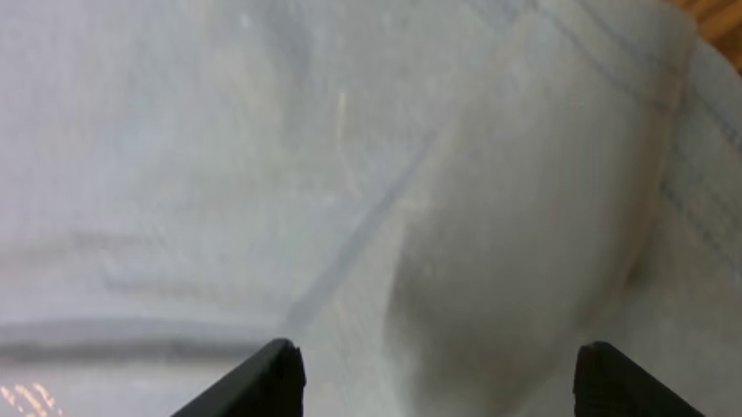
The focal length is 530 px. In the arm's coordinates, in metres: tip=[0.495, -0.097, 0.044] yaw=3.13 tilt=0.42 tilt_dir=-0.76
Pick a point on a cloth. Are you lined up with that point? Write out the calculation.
Cloth: at (284, 131)
Where the gripper would land: (492, 283)
Offset right in the image ≈ -0.063 m
Offset up in the image ≈ 0.038 m
Image right, in the arm's axes = (cos(yaw), sin(yaw)) = (cos(3.13), sin(3.13)) = (-1.000, 0.012)
Image up, in the arm's axes = (-sin(yaw), cos(yaw)) = (-0.012, -1.000)
Move = offset right × image right + offset up × image up = -0.063 × (-1.000, 0.012) + 0.038 × (-0.012, -1.000) = (0.063, -0.039) m
New position = tip + move = (0.495, -0.097) + (0.063, -0.039) = (0.558, -0.136) m
Length of the move = √(0.063² + (-0.039)²) = 0.074 m
Lined up (within 0.02 m)? 0.074 ≥ 0.02, so no
